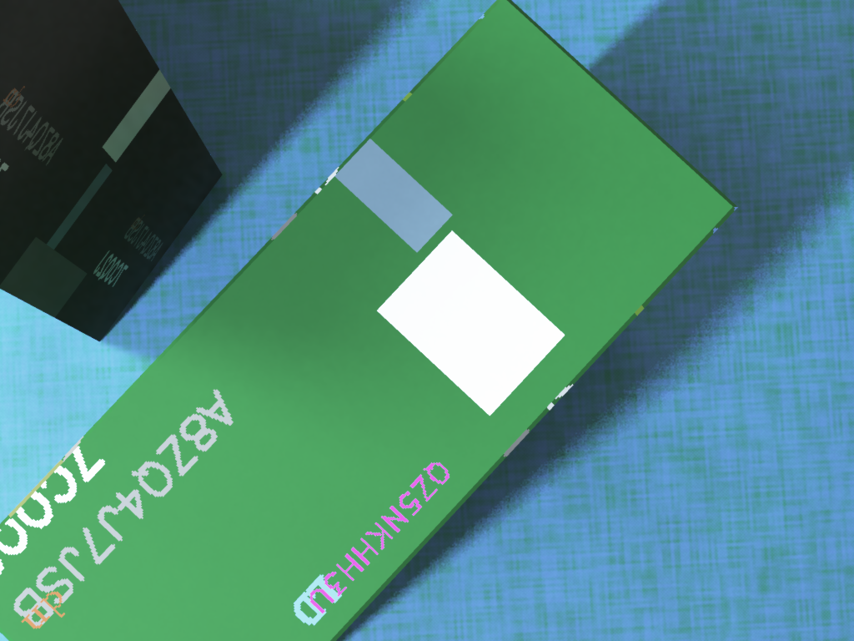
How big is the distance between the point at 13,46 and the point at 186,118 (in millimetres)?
157

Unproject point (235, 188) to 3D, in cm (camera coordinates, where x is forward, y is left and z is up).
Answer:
(60.9, 5.8, 4.0)

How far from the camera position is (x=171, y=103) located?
0.496 m

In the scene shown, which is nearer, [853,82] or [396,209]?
[396,209]

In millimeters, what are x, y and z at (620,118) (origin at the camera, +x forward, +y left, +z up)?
(392, -37, 39)

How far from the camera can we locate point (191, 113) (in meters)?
0.612

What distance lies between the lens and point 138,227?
0.552 meters

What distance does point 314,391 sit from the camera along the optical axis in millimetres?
387

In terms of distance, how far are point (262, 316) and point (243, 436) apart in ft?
0.076

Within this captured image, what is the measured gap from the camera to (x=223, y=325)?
0.388m

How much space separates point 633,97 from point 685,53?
0.021 m

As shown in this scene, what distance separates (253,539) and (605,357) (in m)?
0.238

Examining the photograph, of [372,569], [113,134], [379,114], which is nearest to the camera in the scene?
[372,569]

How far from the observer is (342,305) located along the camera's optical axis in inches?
15.31

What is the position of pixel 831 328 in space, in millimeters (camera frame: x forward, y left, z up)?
(605, -121, -2)

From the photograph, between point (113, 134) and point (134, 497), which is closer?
point (134, 497)

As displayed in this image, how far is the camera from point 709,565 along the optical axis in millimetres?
599

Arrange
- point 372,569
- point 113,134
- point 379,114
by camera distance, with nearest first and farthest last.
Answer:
point 372,569
point 113,134
point 379,114

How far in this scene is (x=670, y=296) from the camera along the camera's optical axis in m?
0.606

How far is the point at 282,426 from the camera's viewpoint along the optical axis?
38.7cm

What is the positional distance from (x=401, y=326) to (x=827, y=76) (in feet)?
0.879

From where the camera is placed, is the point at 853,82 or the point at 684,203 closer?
the point at 684,203

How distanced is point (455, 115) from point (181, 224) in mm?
224
